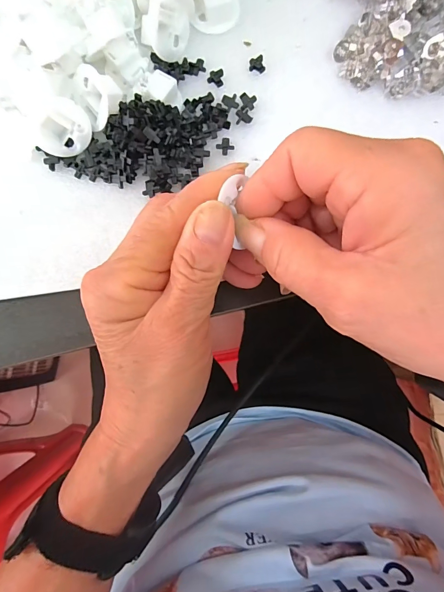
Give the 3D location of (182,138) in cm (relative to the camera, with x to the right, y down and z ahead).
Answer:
(-2.4, -9.4, 20.2)

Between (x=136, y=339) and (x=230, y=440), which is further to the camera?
(x=230, y=440)

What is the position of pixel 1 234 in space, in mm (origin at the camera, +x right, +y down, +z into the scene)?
(-131, -37, 201)

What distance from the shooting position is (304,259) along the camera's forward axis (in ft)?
0.414

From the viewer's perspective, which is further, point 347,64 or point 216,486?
point 216,486

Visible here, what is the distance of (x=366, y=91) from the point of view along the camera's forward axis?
21.0 centimetres

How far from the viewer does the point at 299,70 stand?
21.3 cm

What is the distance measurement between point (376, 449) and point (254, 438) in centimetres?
10.7

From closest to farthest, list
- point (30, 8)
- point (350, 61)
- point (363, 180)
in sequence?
point (363, 180) → point (30, 8) → point (350, 61)

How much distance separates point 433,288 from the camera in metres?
0.106

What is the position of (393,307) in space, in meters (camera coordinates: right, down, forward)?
(0.055, 0.004, 0.110)

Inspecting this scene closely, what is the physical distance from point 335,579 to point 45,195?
284 millimetres

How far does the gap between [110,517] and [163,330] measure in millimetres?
101

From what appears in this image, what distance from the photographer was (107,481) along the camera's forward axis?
156 millimetres

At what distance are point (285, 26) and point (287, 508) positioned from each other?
1.063ft

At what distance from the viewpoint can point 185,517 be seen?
0.256m

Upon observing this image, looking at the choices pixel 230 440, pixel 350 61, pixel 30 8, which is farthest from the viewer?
pixel 230 440

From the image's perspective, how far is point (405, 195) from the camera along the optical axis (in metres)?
0.101

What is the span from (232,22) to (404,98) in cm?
11.8

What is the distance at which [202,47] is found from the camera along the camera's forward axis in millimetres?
213

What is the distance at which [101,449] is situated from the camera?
0.156 meters

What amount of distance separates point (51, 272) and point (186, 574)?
0.706 feet

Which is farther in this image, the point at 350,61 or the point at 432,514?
the point at 432,514
